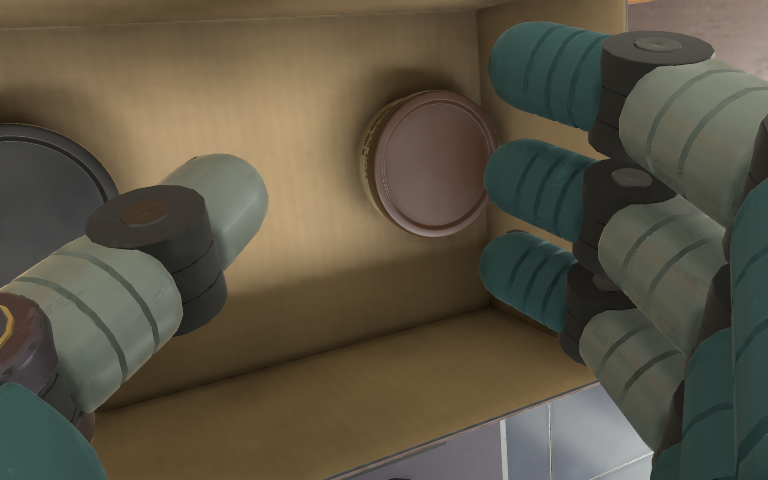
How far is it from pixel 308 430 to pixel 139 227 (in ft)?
0.499

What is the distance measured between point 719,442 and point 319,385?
0.237m

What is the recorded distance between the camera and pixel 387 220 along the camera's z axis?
1.186 feet

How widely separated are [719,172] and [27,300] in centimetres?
14.5

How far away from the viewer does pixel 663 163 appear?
13.5 cm

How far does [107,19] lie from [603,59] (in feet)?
0.702

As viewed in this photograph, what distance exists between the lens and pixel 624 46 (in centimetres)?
15.1

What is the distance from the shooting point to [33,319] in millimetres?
128

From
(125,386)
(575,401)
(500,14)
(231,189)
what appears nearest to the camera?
(231,189)

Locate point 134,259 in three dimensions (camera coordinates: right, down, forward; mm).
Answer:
(-60, 5, 150)

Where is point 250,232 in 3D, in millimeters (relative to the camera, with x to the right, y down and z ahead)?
(-41, -2, 189)

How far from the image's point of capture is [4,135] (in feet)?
0.806

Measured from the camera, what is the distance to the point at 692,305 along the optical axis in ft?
0.452

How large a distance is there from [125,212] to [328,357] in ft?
0.675

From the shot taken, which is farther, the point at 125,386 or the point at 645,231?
the point at 125,386

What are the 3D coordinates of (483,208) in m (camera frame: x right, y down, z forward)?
(0.057, -0.018, 0.352)

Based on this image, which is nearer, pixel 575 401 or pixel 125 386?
pixel 125 386

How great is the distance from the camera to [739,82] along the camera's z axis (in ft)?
0.415

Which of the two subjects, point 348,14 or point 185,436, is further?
point 348,14

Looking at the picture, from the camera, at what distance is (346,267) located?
35.6 cm

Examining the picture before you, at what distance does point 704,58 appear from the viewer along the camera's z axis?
0.465 feet

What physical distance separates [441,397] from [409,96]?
0.508 ft

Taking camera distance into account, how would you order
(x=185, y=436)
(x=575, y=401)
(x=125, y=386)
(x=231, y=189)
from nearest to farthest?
(x=231, y=189) → (x=185, y=436) → (x=125, y=386) → (x=575, y=401)
